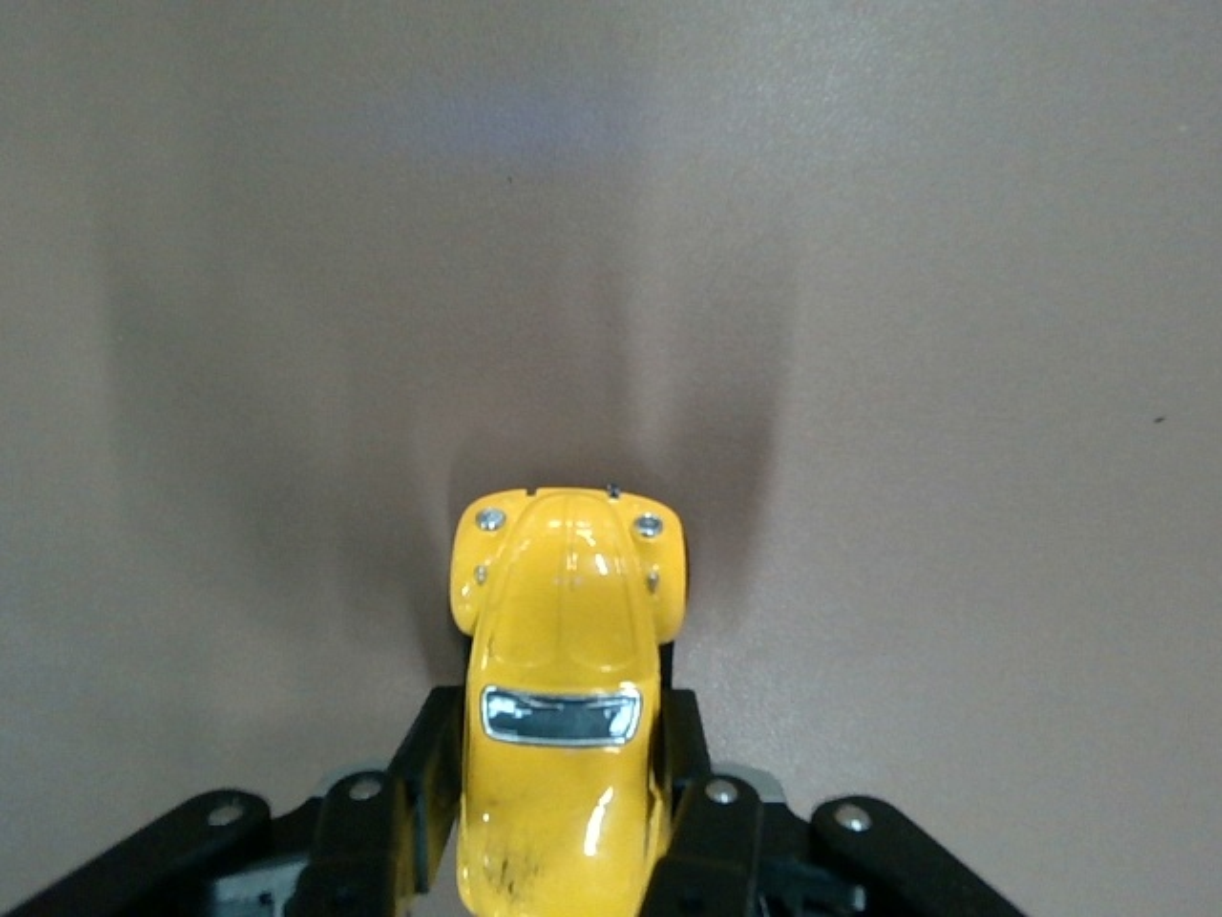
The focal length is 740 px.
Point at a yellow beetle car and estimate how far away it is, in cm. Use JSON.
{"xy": [566, 574], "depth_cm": 13.6}
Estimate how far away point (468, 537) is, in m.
0.143
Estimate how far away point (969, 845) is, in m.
0.172
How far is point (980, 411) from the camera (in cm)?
15.3
